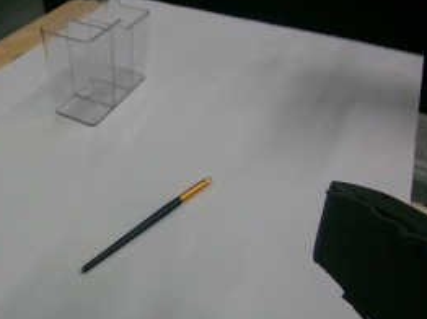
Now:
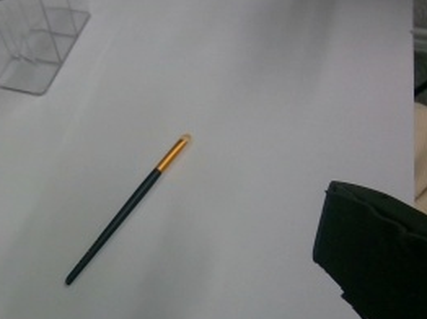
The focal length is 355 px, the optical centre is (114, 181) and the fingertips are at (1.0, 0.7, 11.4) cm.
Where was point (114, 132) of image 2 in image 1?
[148, 165]
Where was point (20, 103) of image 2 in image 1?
[73, 129]
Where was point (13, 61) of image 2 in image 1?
[75, 97]
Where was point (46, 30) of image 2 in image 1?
[108, 81]
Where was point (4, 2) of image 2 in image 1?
[85, 47]
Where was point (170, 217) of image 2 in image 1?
[184, 236]
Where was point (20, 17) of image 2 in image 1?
[91, 66]
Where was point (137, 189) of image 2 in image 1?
[159, 210]
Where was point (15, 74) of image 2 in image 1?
[75, 106]
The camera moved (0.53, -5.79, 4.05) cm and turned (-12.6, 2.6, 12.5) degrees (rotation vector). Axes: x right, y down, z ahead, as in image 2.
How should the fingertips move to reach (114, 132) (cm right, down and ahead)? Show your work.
In image 1: (148, 165)
Lens distortion: small
With the camera's turn undone = (148, 165) rotated by (12.6, -2.6, -12.5) degrees = (120, 80)
Parallax in y = 80 - 132 = -52 px
Pixels from centre = 80 - 181 = -101 px
Depth = (focal length × move down - pixels from centre × move ahead) / parallax = (355 × (-5.79) - (-101) × 4.05) / (-52) = (-2055.45 - (-409.05)) / (-52) = -1646.4 / (-52) = 31.7 cm
Right of the camera = (x - centre x) × depth / focal length = (114 - 114) × 31.7 / 355 = 0.0 cm
Down from the camera = (y - centre y) × depth / focal length = (132 - 181) × 31.7 / 355 = -4.4 cm
From the fingertips = (right, down, depth) - fingertips = (0.0, -4.4, 31.7) - (1.0, 0.7, 11.4) = (-1.0, -5.1, 20.3) cm
Between the fingers? no
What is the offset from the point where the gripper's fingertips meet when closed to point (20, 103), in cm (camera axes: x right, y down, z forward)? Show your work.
In image 1: (73, 129)
Lens distortion: small
With the camera's turn undone = (73, 129) rotated by (12.6, -2.6, -12.5) degrees = (34, 58)
Parallax in y = 58 - 103 = -45 px
Pixels from centre = 58 - 181 = -123 px
Depth = (focal length × move down - pixels from centre × move ahead) / parallax = (355 × (-5.79) - (-123) × 4.05) / (-45) = (-2055.45 - (-498.15)) / (-45) = -1557.3 / (-45) = 34.6 cm
Right of the camera = (x - centre x) × depth / focal length = (20 - 114) × 34.6 / 355 = -9.2 cm
Down from the camera = (y - centre y) × depth / focal length = (103 - 181) × 34.6 / 355 = -7.6 cm
From the fingertips = (right, down, depth) - fingertips = (-9.2, -7.6, 34.6) - (1.0, 0.7, 11.4) = (-10.2, -8.3, 23.2) cm
Between the fingers? no
